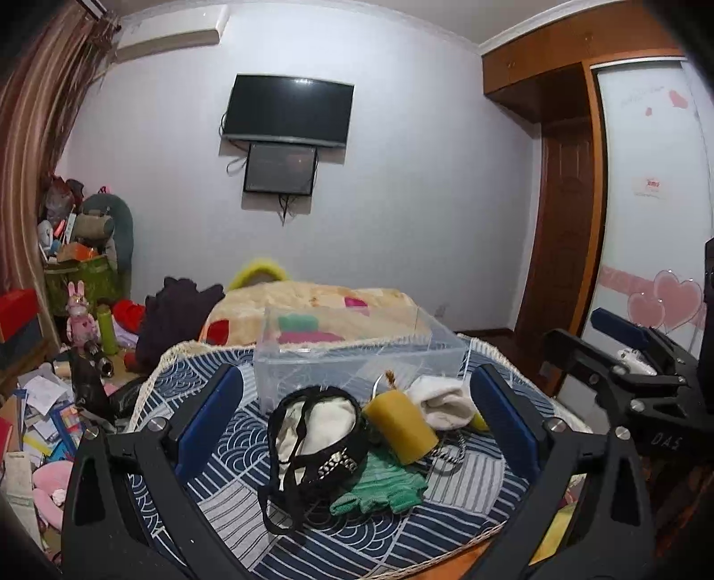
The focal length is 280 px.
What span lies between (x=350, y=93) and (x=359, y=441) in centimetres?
174.8

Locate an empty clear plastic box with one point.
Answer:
(357,362)

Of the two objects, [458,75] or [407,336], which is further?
[458,75]

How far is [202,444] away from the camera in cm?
6.9

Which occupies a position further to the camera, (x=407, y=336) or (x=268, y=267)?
(x=268, y=267)

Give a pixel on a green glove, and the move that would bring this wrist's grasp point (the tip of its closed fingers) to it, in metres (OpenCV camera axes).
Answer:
[384, 489], offset (0.021, 0.121, 0.040)

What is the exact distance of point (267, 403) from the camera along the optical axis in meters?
0.28

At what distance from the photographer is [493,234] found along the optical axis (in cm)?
199.7

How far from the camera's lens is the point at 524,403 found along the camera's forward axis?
0.257ft

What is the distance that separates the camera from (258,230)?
5.001ft

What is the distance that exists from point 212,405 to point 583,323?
5.134ft

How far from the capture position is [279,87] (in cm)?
123.7

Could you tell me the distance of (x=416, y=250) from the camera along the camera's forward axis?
184.6cm

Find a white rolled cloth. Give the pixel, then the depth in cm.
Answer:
[444, 402], 24.8 cm

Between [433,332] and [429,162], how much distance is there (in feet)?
5.32

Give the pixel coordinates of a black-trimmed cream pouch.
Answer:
(317, 428)

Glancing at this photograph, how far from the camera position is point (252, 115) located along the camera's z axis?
1254mm

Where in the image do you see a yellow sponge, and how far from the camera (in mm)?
(400,426), 196 mm

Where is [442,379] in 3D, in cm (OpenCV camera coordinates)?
(9.1, 9.7, 27.1)

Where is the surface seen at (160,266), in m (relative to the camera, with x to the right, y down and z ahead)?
(-1.227, -0.139, 1.387)

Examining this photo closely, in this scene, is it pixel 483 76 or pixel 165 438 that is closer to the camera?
pixel 165 438

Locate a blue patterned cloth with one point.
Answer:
[232,428]

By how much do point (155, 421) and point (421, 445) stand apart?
195 millimetres
